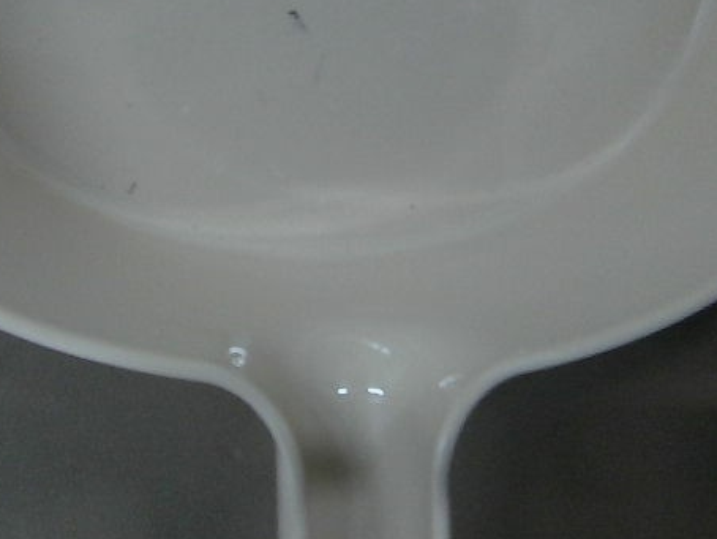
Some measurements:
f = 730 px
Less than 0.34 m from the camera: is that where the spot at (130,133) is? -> yep
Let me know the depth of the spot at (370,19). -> 0.177 m
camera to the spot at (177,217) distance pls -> 0.178 m
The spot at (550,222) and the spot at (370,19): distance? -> 0.066 m
